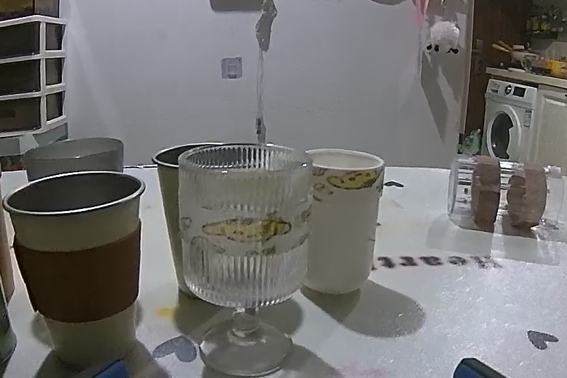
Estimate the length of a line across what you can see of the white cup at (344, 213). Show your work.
Real size: about 11.0 cm
Edges: (342, 294), (346, 149)
Size in the image = sqrt((346 - 342)^2 + (294 - 149)^2) = 145 px
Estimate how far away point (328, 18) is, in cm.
117.3
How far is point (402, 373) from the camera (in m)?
0.278
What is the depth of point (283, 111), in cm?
126.5
